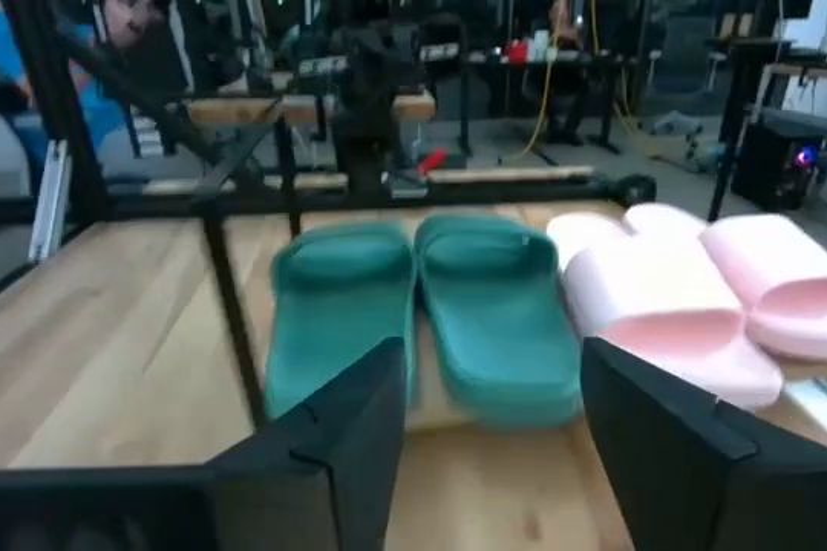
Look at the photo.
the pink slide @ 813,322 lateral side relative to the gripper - right
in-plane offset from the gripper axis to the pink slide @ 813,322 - right: 22.3 centimeters and down: 8.9 centimeters
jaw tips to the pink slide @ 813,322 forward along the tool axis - 19.6 centimeters
